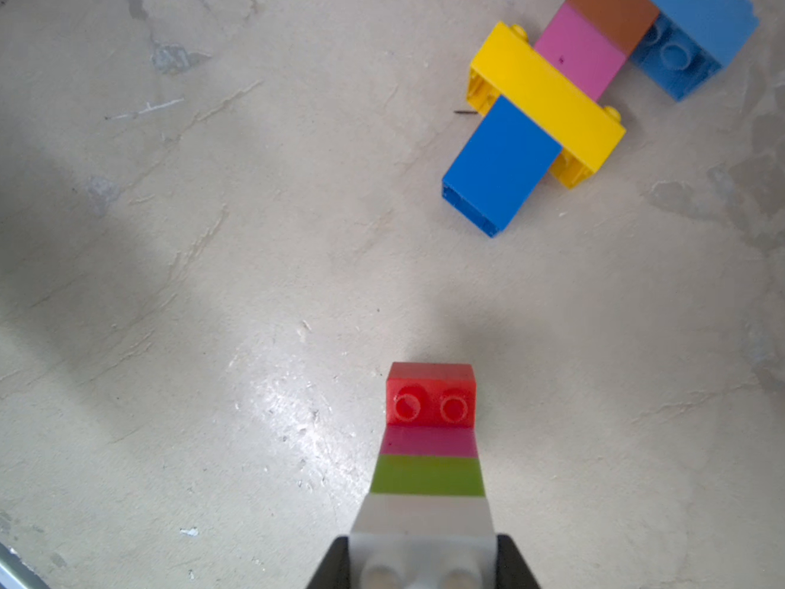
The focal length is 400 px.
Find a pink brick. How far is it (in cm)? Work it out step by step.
Position in the image: (574, 47)
Endpoints: (549, 24), (611, 79)
Size in pixels = sqrt((611 - 549)^2 + (79 - 24)^2) = 83 px
Real size ≈ 3.1 cm
Depth = focal length * real size / size in pixels = 400 * 3.1 / 83 = 14.9 cm
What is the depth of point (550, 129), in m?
0.16
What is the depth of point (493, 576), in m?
0.09
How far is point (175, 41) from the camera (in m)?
0.19
